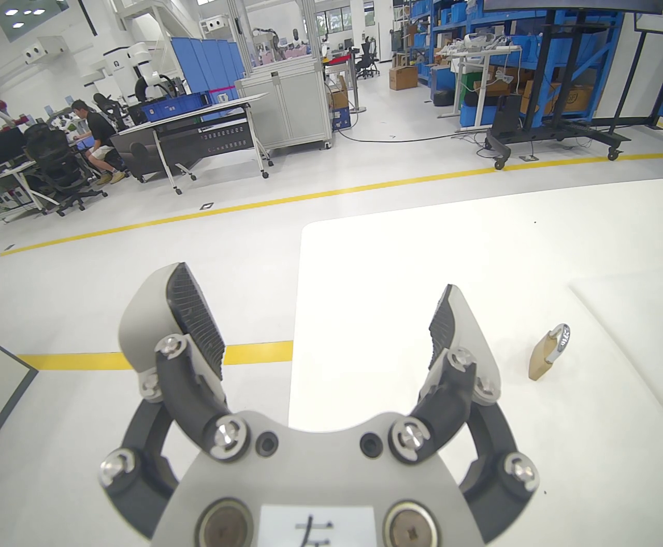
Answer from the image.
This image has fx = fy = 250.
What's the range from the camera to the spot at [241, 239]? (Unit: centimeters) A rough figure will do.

190cm

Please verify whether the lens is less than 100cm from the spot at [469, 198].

no

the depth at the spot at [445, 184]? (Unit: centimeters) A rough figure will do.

202cm

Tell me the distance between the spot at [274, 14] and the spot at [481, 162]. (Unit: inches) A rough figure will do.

111in

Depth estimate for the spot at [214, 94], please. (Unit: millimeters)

2579mm

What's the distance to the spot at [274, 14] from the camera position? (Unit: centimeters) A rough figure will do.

263cm

